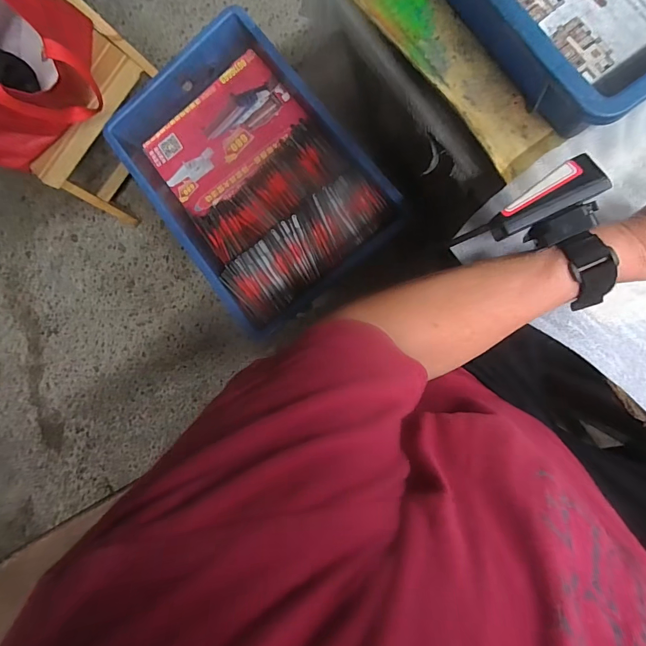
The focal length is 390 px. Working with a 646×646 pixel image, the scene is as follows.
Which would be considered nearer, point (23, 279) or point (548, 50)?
point (548, 50)

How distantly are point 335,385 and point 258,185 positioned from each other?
20.26 inches

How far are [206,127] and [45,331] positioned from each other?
0.762 m

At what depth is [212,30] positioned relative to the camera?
574mm

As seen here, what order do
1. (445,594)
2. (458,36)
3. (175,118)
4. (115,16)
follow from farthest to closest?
1. (115,16)
2. (175,118)
3. (458,36)
4. (445,594)

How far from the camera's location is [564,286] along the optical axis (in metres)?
0.247

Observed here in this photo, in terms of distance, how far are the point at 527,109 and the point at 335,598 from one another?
403 millimetres

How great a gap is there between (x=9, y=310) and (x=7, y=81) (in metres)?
0.699

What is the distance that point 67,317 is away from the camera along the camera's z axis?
105.2 cm

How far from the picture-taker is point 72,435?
105.6 centimetres

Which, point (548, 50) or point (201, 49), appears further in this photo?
point (201, 49)

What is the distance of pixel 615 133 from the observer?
29.4 centimetres

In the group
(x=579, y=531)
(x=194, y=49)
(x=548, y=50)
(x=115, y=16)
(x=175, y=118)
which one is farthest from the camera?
(x=115, y=16)

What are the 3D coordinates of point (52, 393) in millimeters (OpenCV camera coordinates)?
(-711, 182, 1057)

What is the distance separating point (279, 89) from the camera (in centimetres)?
63.2

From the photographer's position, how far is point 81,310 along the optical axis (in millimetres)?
1047

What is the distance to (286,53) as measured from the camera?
94.1 centimetres

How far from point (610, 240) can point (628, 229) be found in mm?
15

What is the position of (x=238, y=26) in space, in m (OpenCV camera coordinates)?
(-0.128, -0.451, 0.578)

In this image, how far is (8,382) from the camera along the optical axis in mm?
1087

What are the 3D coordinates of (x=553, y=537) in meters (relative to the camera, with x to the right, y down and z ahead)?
(0.099, 0.091, 0.167)

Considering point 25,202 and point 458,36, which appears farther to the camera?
point 25,202

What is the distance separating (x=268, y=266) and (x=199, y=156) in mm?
258
